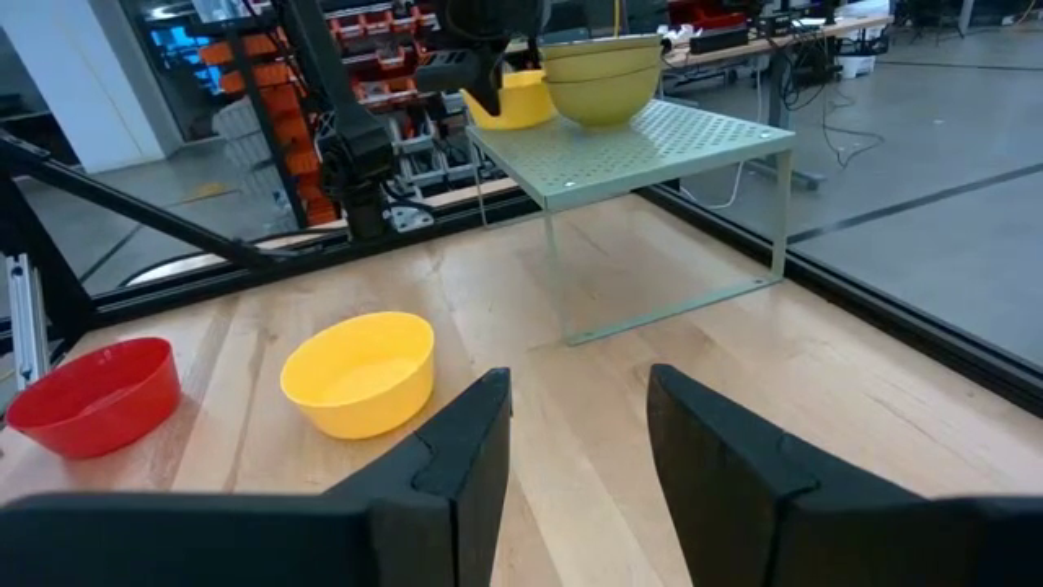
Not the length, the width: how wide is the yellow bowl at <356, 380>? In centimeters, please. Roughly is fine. 11
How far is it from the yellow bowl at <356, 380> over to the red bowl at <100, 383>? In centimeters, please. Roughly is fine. 25
